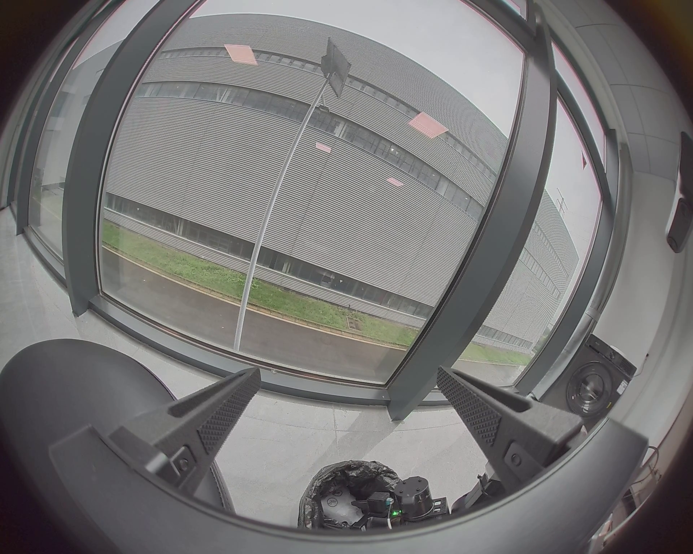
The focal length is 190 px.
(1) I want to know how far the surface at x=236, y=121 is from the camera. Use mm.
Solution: 374mm
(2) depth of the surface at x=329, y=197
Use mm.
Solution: 500mm
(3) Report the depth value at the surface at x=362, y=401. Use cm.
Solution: 69.1cm
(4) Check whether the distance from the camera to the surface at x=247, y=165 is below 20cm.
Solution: No
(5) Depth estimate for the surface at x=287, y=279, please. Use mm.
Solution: 568mm
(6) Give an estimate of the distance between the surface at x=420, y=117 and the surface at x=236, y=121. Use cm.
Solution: 53.2cm
